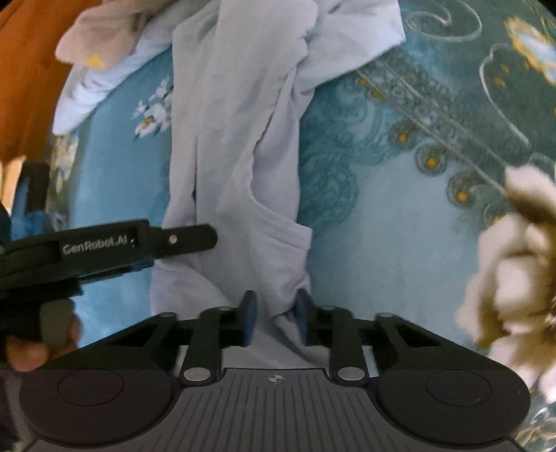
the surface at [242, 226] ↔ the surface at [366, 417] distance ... 11.9 cm
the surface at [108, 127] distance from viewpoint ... 35.5 cm
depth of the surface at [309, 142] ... 17.8 cm
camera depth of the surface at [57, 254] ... 8.9 cm
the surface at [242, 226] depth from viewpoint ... 14.6 cm
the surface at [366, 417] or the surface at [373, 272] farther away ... the surface at [373, 272]
